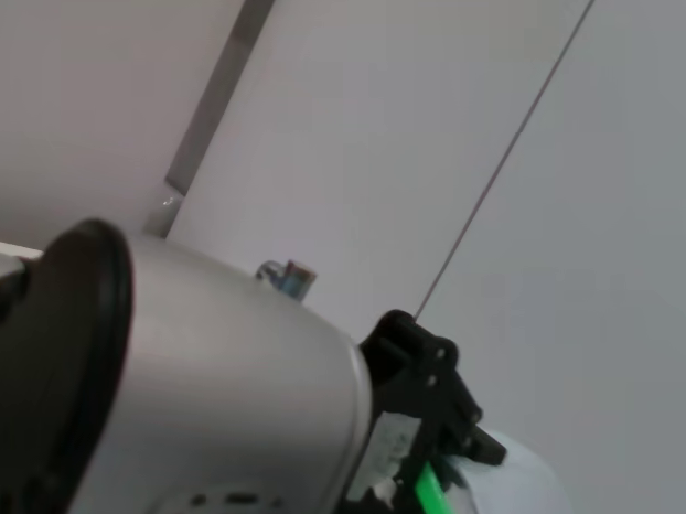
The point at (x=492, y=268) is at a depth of 53.3 cm.
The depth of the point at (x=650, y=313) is 44.3 cm.
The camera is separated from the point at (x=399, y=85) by 62.0 cm.
